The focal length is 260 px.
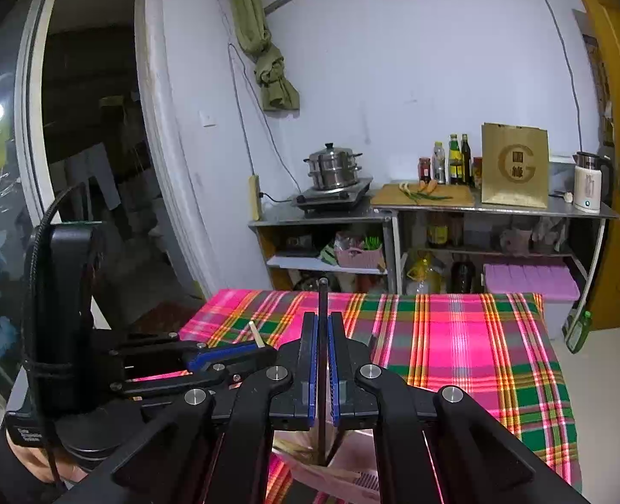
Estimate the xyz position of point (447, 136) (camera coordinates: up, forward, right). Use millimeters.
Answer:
(599, 1133, 703)

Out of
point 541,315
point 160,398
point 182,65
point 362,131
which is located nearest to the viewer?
point 160,398

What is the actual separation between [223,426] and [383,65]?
1532 mm

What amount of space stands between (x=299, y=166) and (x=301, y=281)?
718mm

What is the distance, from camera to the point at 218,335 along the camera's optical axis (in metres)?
0.529

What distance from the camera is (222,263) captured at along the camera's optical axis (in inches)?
48.61

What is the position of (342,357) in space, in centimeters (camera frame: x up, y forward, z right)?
(-3.7, 8.7, 1.1)

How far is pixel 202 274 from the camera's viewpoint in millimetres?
1221

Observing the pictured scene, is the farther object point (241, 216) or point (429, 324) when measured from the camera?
point (241, 216)

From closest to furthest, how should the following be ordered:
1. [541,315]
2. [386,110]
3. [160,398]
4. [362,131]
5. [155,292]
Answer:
[160,398], [541,315], [386,110], [362,131], [155,292]

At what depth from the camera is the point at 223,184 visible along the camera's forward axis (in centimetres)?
118.4

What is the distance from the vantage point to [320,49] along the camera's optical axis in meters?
1.191

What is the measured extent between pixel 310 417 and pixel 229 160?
129.5 cm

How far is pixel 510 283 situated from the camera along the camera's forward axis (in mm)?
951

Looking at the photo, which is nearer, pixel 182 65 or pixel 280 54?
pixel 182 65

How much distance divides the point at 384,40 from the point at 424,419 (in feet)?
5.141

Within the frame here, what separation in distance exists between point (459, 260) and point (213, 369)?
1.479 meters

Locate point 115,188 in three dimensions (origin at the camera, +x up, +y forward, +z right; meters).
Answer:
(0.609, 1.979, -1.884)

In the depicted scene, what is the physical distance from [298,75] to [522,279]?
164.4 centimetres

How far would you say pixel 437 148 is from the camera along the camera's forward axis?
116.5 cm

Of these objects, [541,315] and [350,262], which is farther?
[350,262]

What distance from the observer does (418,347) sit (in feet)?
1.290

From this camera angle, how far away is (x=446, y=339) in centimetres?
39.0
